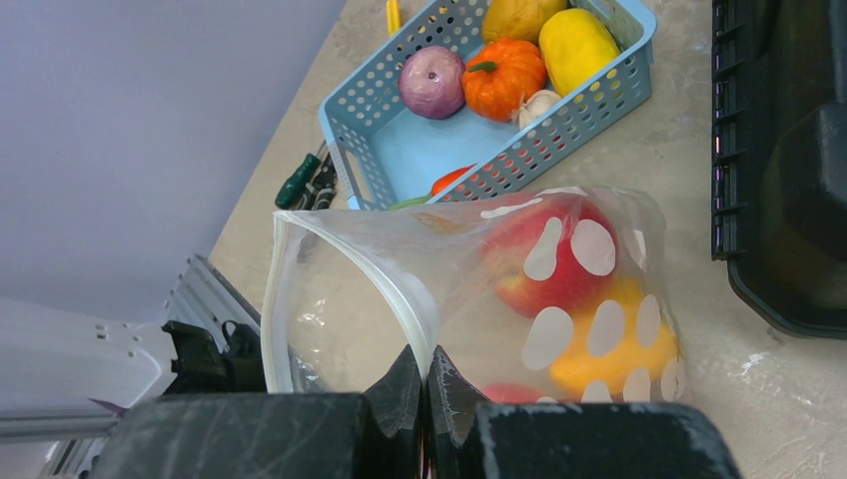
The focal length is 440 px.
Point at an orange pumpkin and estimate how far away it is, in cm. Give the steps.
Location: (503, 77)
Edge pixels: (471, 108), (535, 46)
Size in pixels = √((535 - 471)² + (108 - 46)²) = 89 px
Physical size ≈ 8.2 cm
Distance from the camera = focal length · physical size / size in pixels = 440 · 8.2 / 89 = 40.5 cm
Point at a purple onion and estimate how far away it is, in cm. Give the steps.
Location: (433, 69)
Edge pixels: (430, 47), (432, 118)
Size in pixels = √((432 - 430)² + (118 - 47)²) = 71 px
Physical size ≈ 7.3 cm
Distance from the camera = focal length · physical size / size in pixels = 440 · 7.3 / 71 = 45.2 cm
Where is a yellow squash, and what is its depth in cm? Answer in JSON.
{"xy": [577, 44], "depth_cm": 36.8}
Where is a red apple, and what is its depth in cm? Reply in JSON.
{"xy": [551, 241], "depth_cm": 18.6}
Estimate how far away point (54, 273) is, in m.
0.58
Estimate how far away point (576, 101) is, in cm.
34.3
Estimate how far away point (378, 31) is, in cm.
62.3
